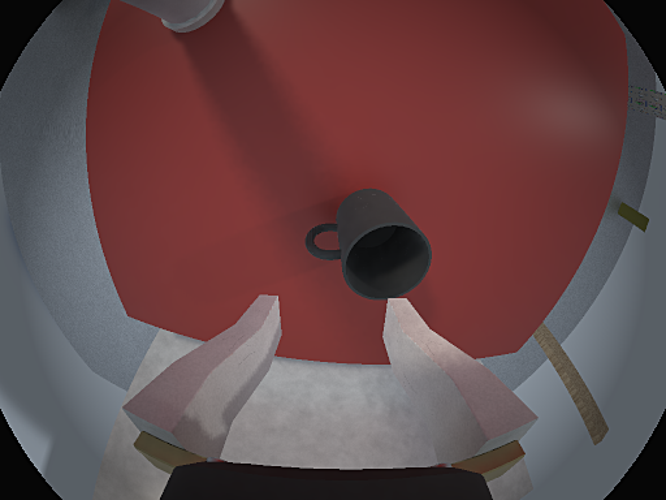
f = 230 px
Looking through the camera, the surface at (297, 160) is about 26.0 centimetres away.
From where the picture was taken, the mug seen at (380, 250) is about 30.6 centimetres away.
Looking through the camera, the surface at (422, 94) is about 22.0 centimetres away.
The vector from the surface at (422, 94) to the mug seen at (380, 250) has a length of 21.4 centimetres.
